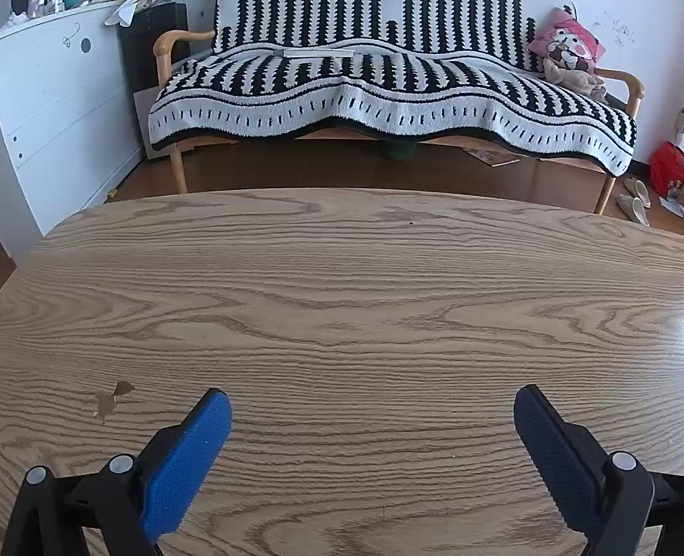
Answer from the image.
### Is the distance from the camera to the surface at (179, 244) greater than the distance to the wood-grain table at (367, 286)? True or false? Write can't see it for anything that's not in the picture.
True.

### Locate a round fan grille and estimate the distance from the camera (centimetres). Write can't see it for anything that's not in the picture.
can't see it

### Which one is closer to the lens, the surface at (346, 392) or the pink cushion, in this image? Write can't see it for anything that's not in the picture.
The surface at (346, 392).

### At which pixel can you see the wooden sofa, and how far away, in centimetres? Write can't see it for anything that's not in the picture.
(385, 75), 86 centimetres

